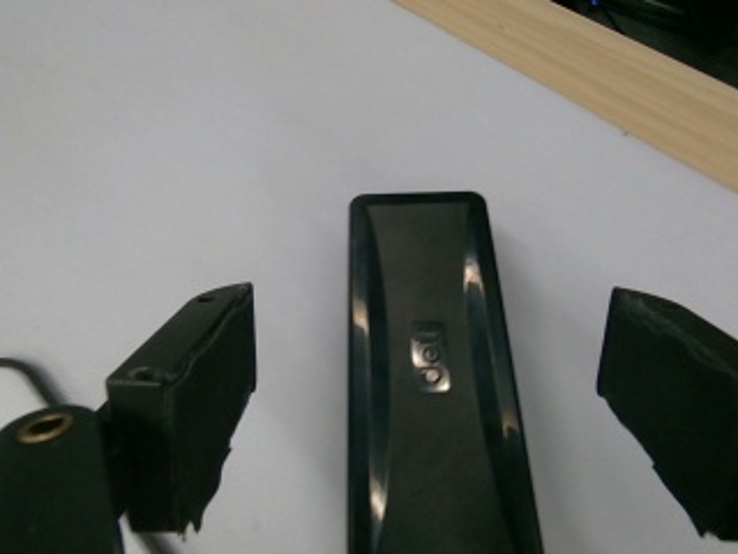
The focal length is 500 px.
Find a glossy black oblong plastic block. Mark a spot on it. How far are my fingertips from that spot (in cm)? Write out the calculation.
Where the fingertips would meet: pixel (417, 306), depth ≈ 11.2 cm
Glossy black oblong plastic block: pixel (441, 492), depth ≈ 12.9 cm
Forward = object depth - fingertip depth = 12.9 - 11.2 = 1.7 cm
Right of the fingertips ≈ 0.8 cm
Down from the fingertips ≈ 4.9 cm
Distance = √(forward² + right² + down²) = √(1.7² + 0.8² + 4.9²) = 5.2 cm
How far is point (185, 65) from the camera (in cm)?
26.2
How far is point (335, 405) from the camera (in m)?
0.170
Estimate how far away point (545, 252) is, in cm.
20.0
